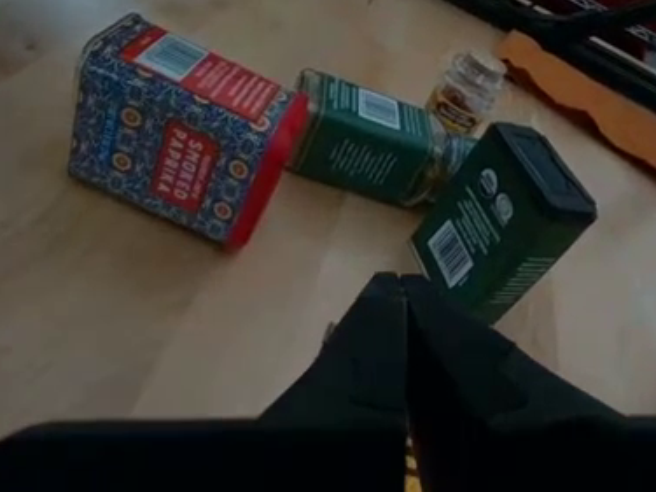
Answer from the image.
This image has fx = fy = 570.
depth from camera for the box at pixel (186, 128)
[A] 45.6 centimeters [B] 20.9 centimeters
[B]
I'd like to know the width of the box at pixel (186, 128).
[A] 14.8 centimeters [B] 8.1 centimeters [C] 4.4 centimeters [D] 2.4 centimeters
[B]
